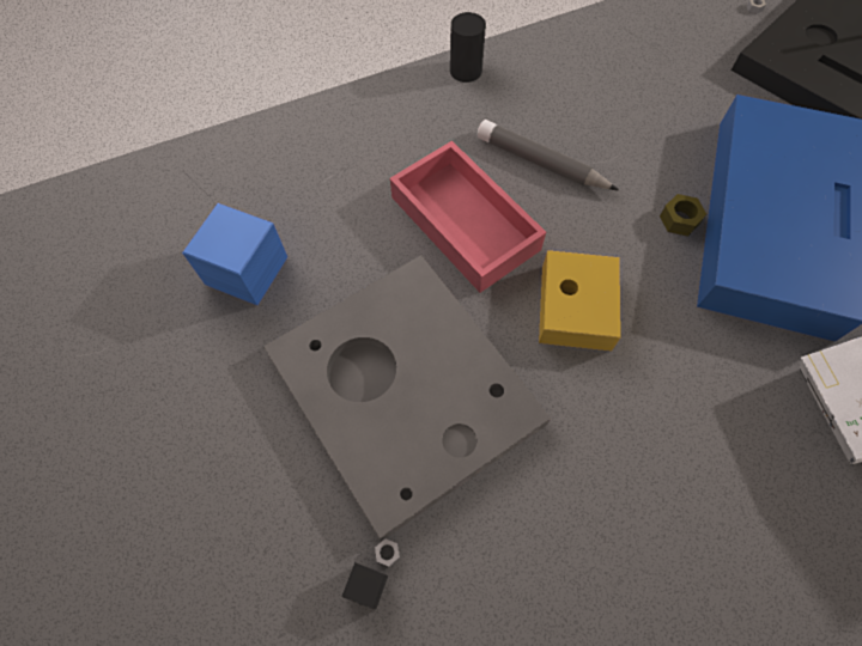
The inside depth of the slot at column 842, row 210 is 0.004 m.
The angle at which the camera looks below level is 64 deg.
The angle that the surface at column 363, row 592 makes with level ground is 0 deg.
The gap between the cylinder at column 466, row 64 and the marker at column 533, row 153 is 0.055 m.
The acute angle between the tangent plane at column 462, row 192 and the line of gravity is 90 deg.
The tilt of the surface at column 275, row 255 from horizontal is 90 deg.
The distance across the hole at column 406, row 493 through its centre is 0.007 m.
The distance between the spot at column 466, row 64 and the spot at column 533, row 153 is 0.103 m.
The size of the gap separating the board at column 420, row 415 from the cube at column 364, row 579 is 0.016 m.
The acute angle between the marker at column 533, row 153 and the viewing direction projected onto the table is 57 deg.
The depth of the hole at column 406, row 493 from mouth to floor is 0.006 m.
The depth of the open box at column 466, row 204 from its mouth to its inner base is 0.019 m.
